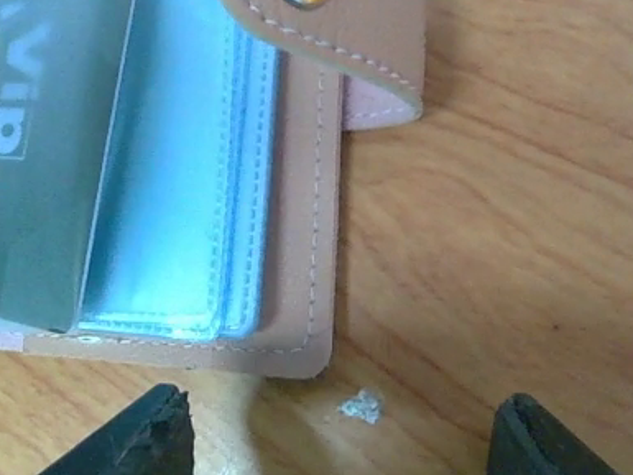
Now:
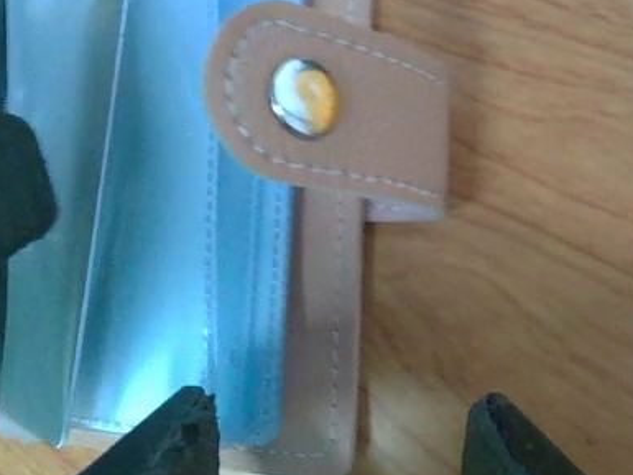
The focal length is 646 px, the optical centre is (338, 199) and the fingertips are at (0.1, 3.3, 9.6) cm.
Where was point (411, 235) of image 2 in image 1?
[388, 142]
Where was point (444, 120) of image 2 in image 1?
[422, 21]
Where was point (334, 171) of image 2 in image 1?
[323, 43]
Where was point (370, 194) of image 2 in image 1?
[354, 75]
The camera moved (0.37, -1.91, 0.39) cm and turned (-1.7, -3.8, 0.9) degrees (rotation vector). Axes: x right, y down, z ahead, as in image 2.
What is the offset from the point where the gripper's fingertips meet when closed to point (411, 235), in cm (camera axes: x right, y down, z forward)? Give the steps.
In image 1: (388, 142)
Lens distortion: small
With the camera's turn undone = (388, 142) rotated by (1.7, 3.8, -0.9) degrees = (431, 121)
Shift in y = 121 - 235 = -114 px
Pixels from centre = 121 - 199 = -78 px
Depth = (focal length * move down - pixels from centre * move ahead) / shift = (646 * (-1.91) - (-78) * 0.39) / (-114) = (-1233.86 - (-30.42)) / (-114) = -1203.44 / (-114) = 10.6 cm
Right of the camera = (x - centre x) * depth / focal length = (411 - 338) * 10.6 / 646 = 1.2 cm
Down from the camera = (y - centre y) * depth / focal length = (235 - 199) * 10.6 / 646 = 0.6 cm
From the fingertips = (right, down, depth) - fingertips = (1.2, 0.6, 10.6) - (0.1, 3.3, 9.6) = (1.1, -2.7, 1.0) cm
Between the fingers? no
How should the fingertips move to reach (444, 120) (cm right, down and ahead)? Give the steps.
In image 1: (422, 21)
Lens distortion: small
With the camera's turn undone = (422, 21) rotated by (1.7, 3.8, -0.9) degrees = (464, -4)
Shift in y = -4 - 120 = -124 px
Pixels from centre = -4 - 199 = -203 px
Depth = (focal length * move down - pixels from centre * move ahead) / shift = (646 * (-1.91) - (-203) * 0.39) / (-124) = (-1233.86 - (-79.17)) / (-124) = -1154.69 / (-124) = 9.3 cm
Right of the camera = (x - centre x) * depth / focal length = (444 - 338) * 9.3 / 646 = 1.5 cm
Down from the camera = (y - centre y) * depth / focal length = (120 - 199) * 9.3 / 646 = -1.1 cm
From the fingertips = (right, down, depth) - fingertips = (1.5, -1.1, 9.3) - (0.1, 3.3, 9.6) = (1.4, -4.4, -0.3) cm
Between the fingers? no
